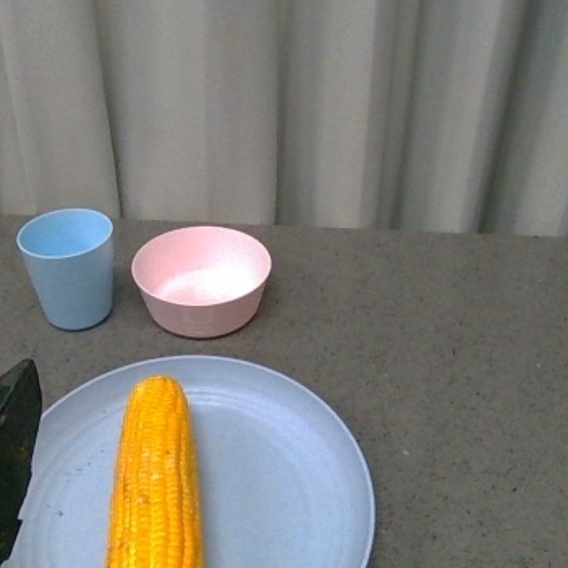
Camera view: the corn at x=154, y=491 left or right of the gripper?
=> Left
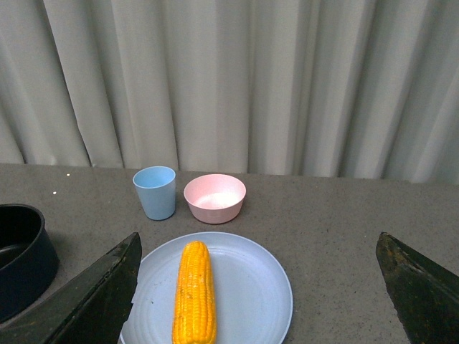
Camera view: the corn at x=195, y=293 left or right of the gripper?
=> Left
